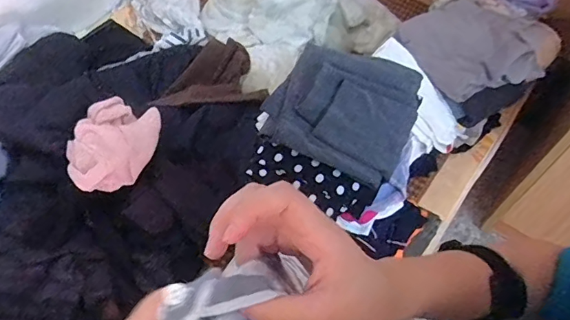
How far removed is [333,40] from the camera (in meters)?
1.314

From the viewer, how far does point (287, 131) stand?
2.639 ft

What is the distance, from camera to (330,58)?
0.858m

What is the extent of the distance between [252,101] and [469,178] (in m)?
0.586

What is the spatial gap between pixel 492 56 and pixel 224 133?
605mm

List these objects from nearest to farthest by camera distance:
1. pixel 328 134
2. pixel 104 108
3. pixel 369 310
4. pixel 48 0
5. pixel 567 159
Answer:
pixel 369 310 → pixel 328 134 → pixel 104 108 → pixel 567 159 → pixel 48 0

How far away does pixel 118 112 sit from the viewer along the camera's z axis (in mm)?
962

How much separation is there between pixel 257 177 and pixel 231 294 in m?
0.599

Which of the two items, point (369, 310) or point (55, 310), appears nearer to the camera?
point (369, 310)

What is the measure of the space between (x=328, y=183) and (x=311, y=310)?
55.2cm

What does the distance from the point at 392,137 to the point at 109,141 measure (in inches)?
20.75

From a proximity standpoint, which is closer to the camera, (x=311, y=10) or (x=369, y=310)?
(x=369, y=310)

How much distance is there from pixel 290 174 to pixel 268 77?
18.52 inches

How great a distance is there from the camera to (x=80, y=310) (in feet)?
2.850

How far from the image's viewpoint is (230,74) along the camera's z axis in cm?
122.7

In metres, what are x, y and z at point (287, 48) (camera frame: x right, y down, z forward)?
(0.006, -0.297, 1.274)

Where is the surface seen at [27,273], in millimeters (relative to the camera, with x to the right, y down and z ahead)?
(-472, 209, 854)

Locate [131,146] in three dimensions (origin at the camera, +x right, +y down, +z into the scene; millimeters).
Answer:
(-301, -25, 922)

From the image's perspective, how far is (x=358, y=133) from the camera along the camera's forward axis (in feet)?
2.677

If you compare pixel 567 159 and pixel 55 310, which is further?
pixel 567 159

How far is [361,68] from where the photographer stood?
851mm

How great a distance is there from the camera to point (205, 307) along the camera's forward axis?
234 mm

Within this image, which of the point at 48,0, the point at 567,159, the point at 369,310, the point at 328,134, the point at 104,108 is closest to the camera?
the point at 369,310
